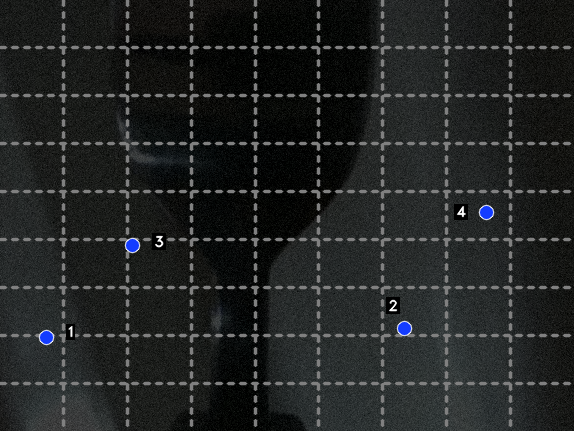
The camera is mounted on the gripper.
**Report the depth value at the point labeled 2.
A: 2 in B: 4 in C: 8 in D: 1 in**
C

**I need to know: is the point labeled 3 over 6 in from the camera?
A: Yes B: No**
A

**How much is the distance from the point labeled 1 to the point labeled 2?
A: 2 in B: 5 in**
B

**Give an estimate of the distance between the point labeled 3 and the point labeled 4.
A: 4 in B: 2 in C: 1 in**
A

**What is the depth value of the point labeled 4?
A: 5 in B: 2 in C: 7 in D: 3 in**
C

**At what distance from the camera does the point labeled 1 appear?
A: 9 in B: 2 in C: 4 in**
A

